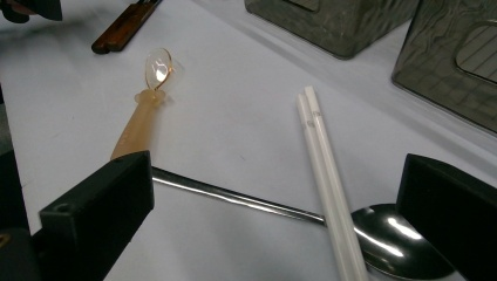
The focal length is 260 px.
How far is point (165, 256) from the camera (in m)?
0.14
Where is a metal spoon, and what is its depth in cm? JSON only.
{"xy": [399, 253], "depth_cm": 12.2}
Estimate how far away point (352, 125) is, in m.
0.18
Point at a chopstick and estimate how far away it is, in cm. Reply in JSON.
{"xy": [349, 258], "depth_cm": 12.0}
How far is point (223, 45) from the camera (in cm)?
26.1
